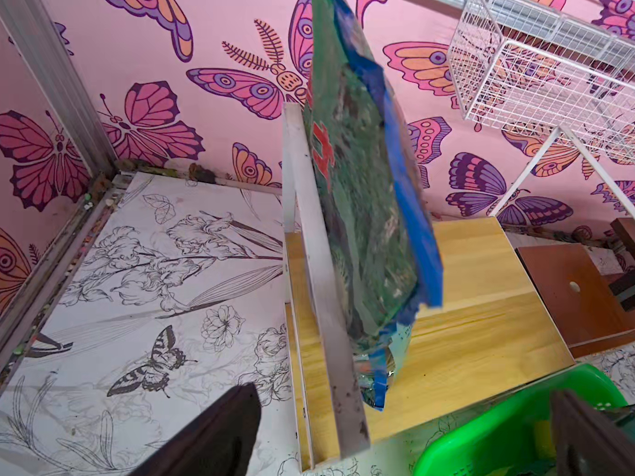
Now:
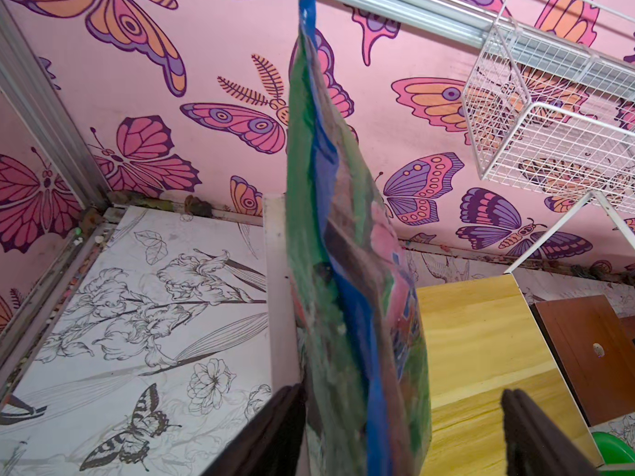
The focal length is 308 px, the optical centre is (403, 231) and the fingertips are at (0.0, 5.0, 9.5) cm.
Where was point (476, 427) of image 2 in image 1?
[463, 332]
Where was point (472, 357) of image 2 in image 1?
[461, 279]
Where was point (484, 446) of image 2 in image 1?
[471, 345]
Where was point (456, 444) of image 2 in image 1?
[447, 343]
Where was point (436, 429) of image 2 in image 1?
[427, 332]
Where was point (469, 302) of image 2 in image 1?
[458, 237]
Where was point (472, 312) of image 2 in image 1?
[461, 245]
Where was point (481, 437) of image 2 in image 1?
[469, 339]
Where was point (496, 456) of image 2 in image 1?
[482, 353]
